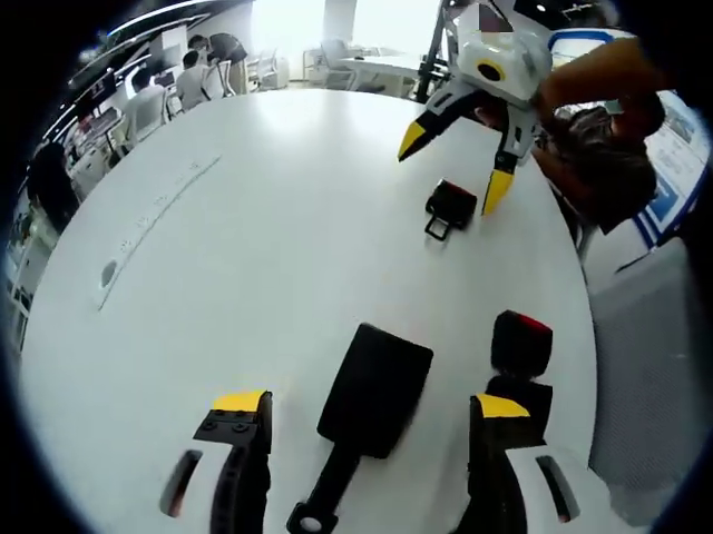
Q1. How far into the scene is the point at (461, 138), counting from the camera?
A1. Approx. 38.1 centimeters

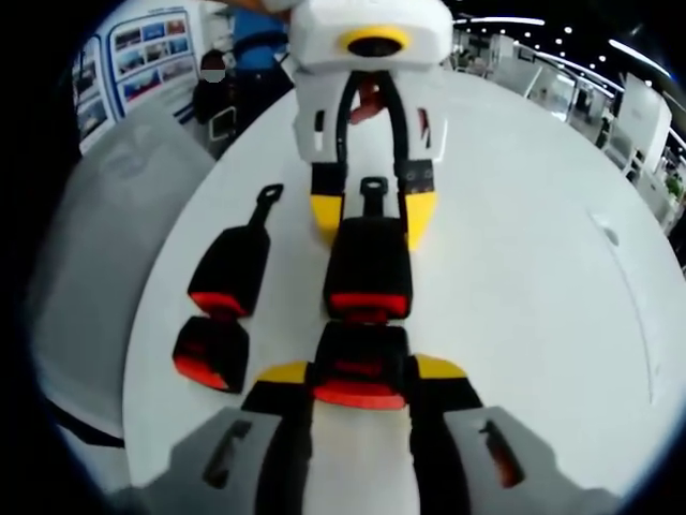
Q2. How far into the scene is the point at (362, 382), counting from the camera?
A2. Approx. 9.9 centimeters

